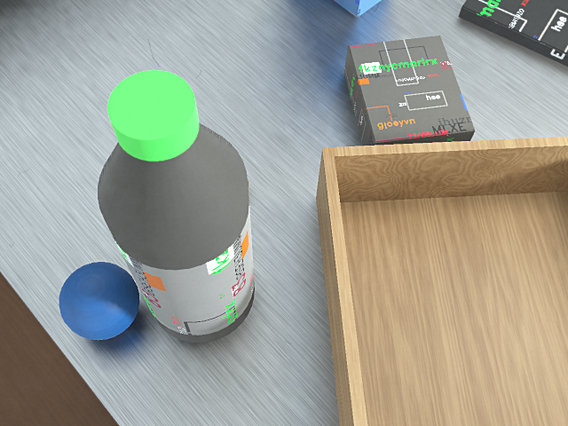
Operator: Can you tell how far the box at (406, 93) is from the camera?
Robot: 41.1 cm
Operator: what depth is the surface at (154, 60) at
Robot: 45.8 cm
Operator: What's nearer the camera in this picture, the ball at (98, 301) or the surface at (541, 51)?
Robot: the ball at (98, 301)
